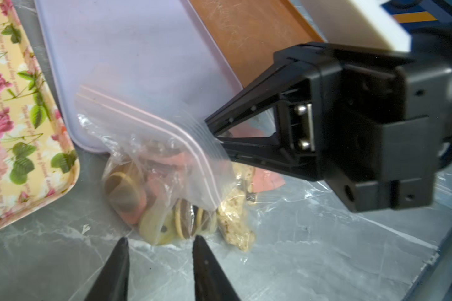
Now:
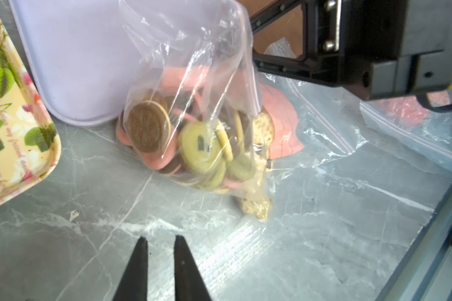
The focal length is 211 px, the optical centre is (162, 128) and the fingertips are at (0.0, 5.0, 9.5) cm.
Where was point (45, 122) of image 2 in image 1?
[68, 149]
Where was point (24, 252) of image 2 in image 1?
[42, 258]
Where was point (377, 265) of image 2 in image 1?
[376, 300]
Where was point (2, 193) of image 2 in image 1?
[30, 205]
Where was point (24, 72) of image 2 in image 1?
[55, 109]
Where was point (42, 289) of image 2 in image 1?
[55, 292]
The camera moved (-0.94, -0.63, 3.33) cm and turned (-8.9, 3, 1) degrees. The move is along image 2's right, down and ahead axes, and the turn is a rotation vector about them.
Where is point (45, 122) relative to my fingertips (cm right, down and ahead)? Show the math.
In image 1: (68, 149)
Lens distortion: small
Without the rotation = (68, 149) rotated by (8.9, -3, -1) degrees = (55, 118)
Shift in x = 55 - 45 = 10 px
Pixels from centre = 55 - 162 = -107 px
Depth = (focal length · move right - pixels from centre · move ahead) / shift = (211 · (-0.94) - (-107) · 3.33) / 10 = (-198.34 - (-356.31)) / 10 = 157.97 / 10 = 15.8 cm
Right of the camera = (x - centre x) · depth / focal length = (45 - 162) · 15.8 / 211 = -8.8 cm
Down from the camera = (y - centre y) · depth / focal length = (122 - 128) · 15.8 / 211 = -0.4 cm
Offset = (right, down, depth) - fingertips = (-8.8, -0.4, 15.8) - (0.0, 5.0, 9.5) = (-8.8, -5.4, 6.3) cm
If I closed now, would that point be between the fingertips? no
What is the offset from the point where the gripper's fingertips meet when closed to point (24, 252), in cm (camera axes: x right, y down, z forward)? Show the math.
In image 1: (42, 258)
Lens distortion: small
Without the rotation = (42, 258) rotated by (8.9, -3, -1) degrees = (39, 221)
Shift in y = 221 - 252 = -31 px
Pixels from centre = 221 - 128 = 93 px
Depth = (focal length · move down - pixels from centre · move ahead) / shift = (211 · (-0.63) - 93 · 3.33) / (-31) = (-132.93 - 309.69) / (-31) = -442.62 / (-31) = 14.3 cm
Right of the camera ≈ -9.4 cm
Down from the camera ≈ 7.9 cm
Offset = (right, down, depth) - fingertips = (-9.4, 7.9, 14.3) - (0.0, 5.0, 9.5) = (-9.4, 2.9, 4.8) cm
If I closed now, would that point be between the fingertips? no
